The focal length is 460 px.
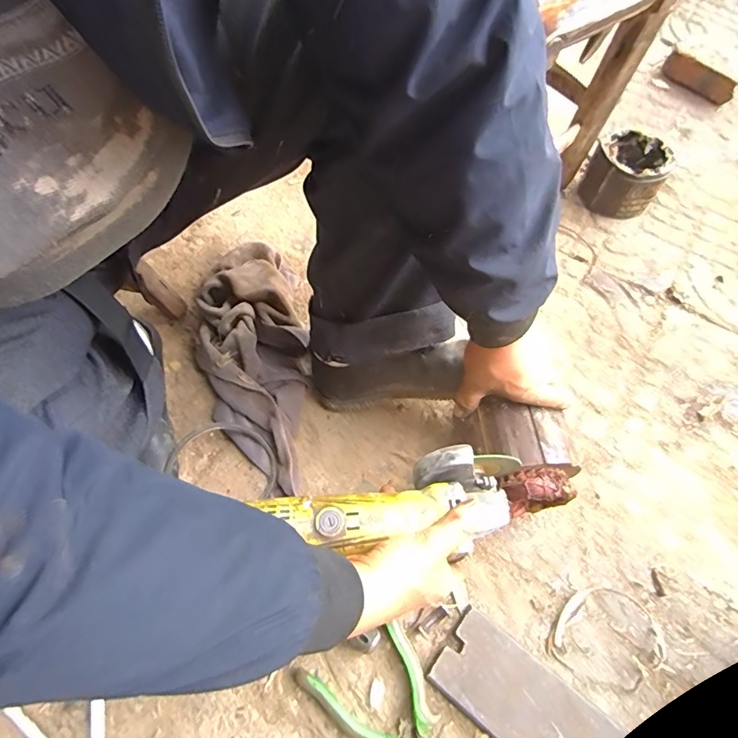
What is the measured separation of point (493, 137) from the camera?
0.265m

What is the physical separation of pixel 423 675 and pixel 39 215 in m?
0.519

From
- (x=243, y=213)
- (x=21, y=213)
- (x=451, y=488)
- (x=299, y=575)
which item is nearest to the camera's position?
(x=21, y=213)

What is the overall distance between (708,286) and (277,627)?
82.3 centimetres

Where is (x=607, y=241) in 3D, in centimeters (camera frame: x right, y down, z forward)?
(40.8, -21.7, 78.8)

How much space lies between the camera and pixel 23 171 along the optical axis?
0.213 m

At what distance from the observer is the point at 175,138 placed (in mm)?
303

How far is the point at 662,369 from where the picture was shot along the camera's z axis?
26.53 inches

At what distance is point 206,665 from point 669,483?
23.49 inches

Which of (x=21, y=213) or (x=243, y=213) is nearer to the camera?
(x=21, y=213)

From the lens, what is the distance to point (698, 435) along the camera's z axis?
62.9cm

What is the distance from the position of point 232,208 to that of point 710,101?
3.333 ft

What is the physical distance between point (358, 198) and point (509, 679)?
50.0cm

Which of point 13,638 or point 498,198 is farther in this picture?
point 498,198

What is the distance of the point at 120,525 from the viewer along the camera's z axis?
0.738 feet

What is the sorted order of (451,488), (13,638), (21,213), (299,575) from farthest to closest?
(451,488) → (299,575) → (21,213) → (13,638)

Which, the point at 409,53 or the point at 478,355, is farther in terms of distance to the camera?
the point at 478,355

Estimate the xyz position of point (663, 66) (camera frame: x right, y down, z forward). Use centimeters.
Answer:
(64.0, -65.7, 100.2)

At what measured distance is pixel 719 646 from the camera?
20.30 inches

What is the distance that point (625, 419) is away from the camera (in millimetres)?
642

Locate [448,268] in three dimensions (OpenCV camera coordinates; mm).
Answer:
(61, -77, 355)

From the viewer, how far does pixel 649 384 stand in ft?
2.172

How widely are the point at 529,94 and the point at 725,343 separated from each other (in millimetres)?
635
